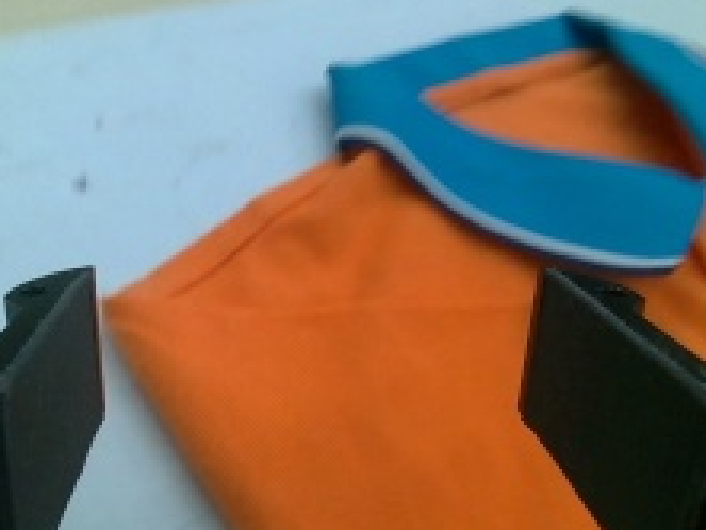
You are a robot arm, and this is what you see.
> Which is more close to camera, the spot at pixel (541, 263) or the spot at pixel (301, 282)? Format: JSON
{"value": "spot at pixel (301, 282)"}
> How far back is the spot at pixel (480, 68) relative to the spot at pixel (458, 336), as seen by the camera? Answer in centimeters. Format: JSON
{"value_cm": 10.4}
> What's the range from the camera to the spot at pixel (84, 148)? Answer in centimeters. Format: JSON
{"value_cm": 22.5}
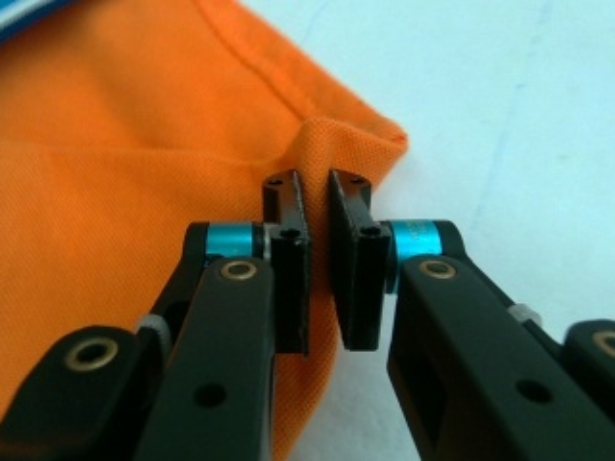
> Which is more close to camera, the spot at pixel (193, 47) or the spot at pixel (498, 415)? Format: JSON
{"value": "spot at pixel (498, 415)"}
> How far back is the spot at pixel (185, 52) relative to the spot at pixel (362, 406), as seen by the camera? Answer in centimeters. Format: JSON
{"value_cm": 2.7}
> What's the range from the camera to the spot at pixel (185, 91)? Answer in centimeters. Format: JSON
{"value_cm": 12.3}
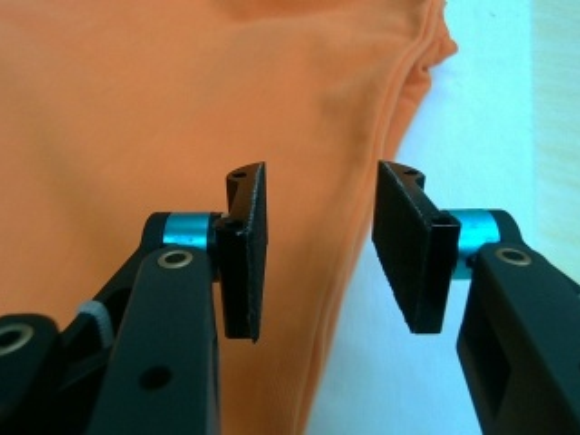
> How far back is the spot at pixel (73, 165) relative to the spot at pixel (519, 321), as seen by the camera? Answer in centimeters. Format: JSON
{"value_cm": 11.3}
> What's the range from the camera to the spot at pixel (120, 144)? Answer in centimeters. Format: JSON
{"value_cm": 17.9}
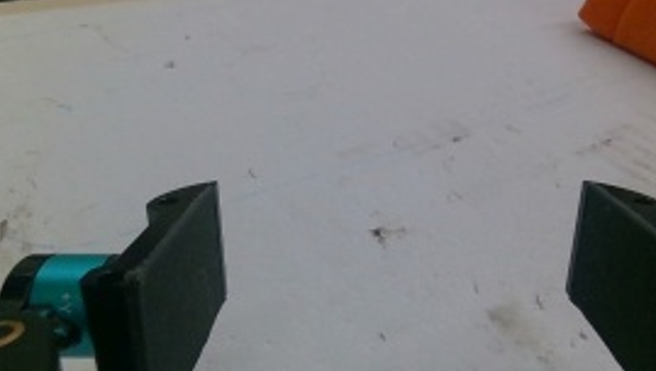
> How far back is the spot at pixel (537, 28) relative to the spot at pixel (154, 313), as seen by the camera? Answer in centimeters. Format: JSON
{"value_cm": 28.2}
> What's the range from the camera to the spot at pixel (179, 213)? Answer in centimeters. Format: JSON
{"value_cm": 8.9}
